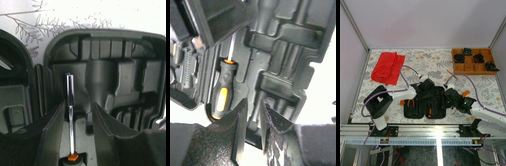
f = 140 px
| TCP lateral offset to the screwdriver @ (70,107) | Left: 7 mm. |
